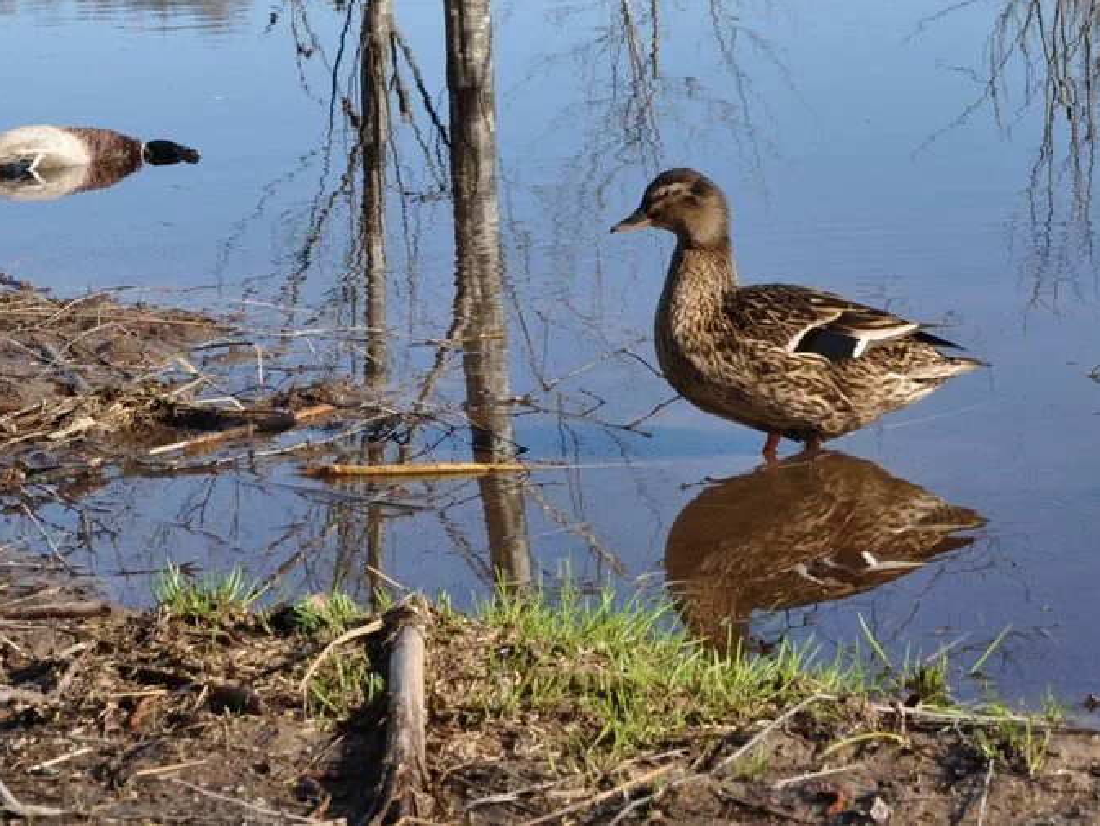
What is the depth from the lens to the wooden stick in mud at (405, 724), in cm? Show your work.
Edge pixels: (414, 602), (399, 820)
Physical size across the line of sight ~ 33.9 cm
Apparent size = sqrt((414 - 399)**2 + (820 - 602)**2) = 219 px
Focal length ~ 2250 px
Distance from the camera = focal length * physical size / apparent size = 2250 * 33.9 / 219 = 348.3 cm
